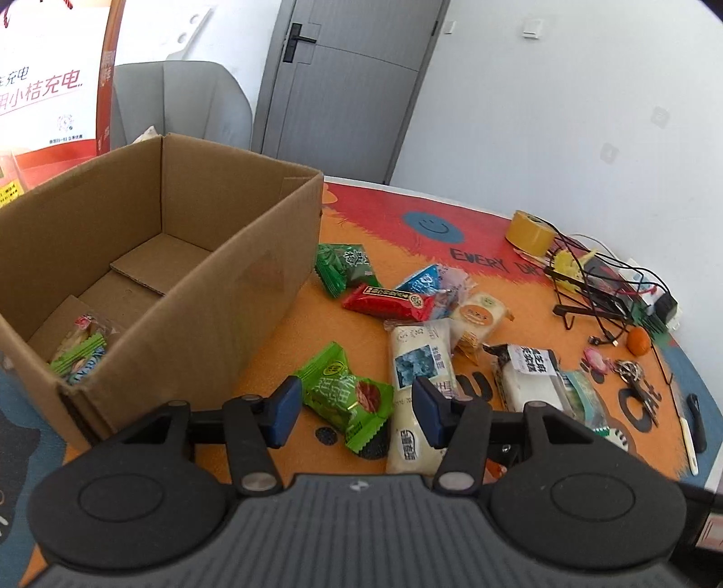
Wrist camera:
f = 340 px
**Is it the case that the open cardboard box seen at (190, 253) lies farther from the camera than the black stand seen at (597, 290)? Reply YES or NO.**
NO

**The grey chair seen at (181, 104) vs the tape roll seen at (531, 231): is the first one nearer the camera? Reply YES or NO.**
NO

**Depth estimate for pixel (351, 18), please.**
51.5 in from the camera.

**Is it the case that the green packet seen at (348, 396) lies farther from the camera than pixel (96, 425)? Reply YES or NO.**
YES

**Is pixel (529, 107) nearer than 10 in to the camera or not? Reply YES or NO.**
NO

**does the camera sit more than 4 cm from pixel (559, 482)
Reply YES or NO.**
YES

